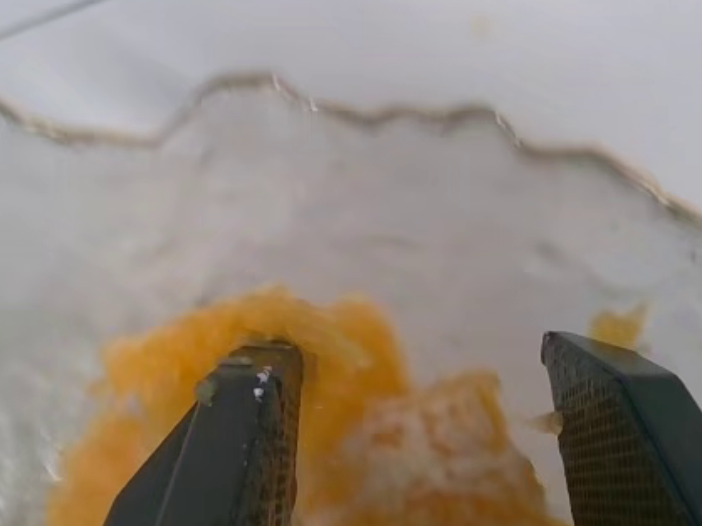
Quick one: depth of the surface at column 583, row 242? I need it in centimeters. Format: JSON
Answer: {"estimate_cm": 14.1}
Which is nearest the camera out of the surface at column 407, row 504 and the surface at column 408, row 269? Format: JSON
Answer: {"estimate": "surface at column 407, row 504"}
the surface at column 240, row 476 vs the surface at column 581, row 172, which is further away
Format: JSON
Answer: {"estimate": "surface at column 581, row 172"}
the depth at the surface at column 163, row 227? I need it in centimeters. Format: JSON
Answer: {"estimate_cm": 13.6}
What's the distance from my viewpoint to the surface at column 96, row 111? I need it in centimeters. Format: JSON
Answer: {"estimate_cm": 15.3}
